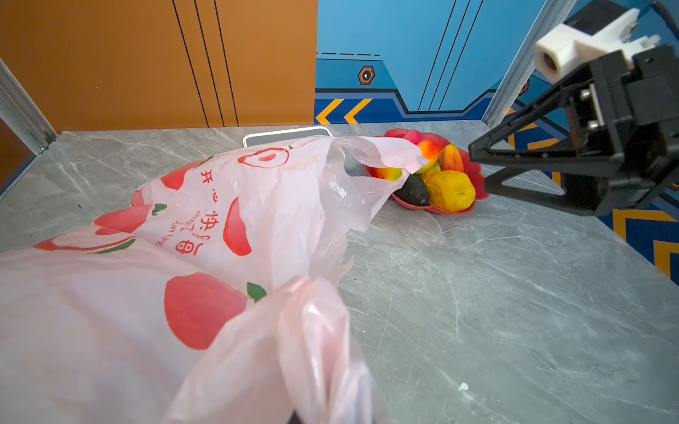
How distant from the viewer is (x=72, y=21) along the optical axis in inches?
16.86

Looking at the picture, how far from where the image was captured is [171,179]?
265 millimetres

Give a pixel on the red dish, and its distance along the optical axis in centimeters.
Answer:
(433, 211), 42.8 centimeters

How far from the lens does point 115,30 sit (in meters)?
0.45

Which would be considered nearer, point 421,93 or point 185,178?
point 185,178

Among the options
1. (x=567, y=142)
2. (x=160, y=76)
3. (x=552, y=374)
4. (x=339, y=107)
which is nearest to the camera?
(x=567, y=142)

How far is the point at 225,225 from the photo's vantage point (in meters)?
0.22

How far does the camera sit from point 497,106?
0.75m

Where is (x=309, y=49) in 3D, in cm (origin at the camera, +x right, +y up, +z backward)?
(-4.8, 34.2, -54.8)

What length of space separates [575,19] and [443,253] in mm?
304

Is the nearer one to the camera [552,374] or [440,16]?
[552,374]

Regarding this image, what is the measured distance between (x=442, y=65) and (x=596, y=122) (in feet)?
2.01

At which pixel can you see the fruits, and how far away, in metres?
(450, 191), 0.401 metres

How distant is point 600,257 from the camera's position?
0.44 meters

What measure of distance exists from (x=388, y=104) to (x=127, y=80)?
0.62m

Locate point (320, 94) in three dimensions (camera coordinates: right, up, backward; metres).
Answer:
(-0.027, 0.279, -0.623)

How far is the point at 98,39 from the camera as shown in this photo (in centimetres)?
45.3

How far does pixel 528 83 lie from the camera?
0.68 metres

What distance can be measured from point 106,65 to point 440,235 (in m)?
0.73
